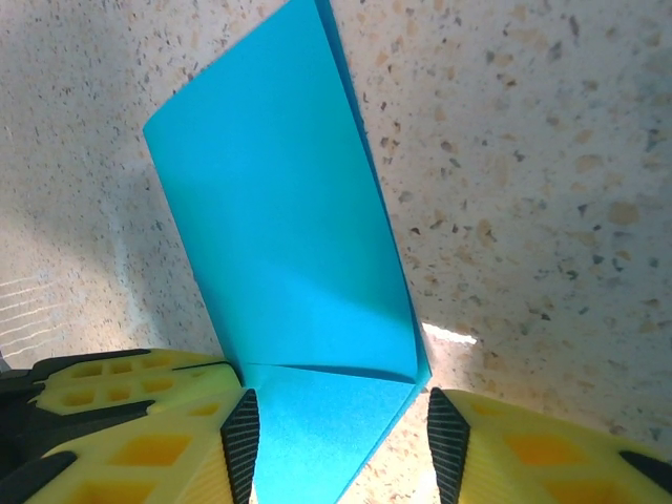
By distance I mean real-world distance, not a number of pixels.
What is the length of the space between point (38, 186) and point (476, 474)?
310 mm

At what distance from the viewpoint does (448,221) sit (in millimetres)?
90

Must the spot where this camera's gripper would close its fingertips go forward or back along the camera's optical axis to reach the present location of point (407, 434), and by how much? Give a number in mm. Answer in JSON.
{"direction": "forward", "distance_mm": 21}

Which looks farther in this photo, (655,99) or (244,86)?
(244,86)

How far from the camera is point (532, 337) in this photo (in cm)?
8.5

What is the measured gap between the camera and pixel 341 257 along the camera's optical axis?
0.112 metres

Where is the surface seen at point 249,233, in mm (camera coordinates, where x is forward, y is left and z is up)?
(136, 29, 7)

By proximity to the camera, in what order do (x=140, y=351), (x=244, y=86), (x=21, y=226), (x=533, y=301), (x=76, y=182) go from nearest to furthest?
(x=533, y=301)
(x=244, y=86)
(x=140, y=351)
(x=76, y=182)
(x=21, y=226)

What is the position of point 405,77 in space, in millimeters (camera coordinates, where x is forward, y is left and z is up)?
(87, -15, 38)

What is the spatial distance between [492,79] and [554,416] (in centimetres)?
7.0

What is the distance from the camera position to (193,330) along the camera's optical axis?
0.591 feet

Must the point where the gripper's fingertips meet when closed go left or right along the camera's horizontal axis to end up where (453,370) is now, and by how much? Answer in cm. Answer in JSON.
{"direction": "right", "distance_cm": 2.7}

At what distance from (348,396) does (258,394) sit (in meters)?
0.048

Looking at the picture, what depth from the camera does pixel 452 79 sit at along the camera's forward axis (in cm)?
8.1

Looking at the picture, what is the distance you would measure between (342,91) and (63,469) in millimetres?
90

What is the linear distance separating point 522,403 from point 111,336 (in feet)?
0.799

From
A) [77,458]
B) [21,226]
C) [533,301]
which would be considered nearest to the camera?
[77,458]

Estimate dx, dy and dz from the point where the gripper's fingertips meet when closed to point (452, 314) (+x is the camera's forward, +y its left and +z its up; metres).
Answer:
(0.002, -0.025, 0.021)

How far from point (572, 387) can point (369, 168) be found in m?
0.064

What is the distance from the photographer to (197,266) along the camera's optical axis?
163 millimetres

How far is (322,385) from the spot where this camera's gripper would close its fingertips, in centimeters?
4.1

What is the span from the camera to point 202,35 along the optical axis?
0.411ft

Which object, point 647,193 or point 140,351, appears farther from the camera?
point 140,351

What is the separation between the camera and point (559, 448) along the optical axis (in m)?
0.066

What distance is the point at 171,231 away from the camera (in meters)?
0.169

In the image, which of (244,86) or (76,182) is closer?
(244,86)

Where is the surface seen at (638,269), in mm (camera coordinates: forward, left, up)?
(70, -52, -2)
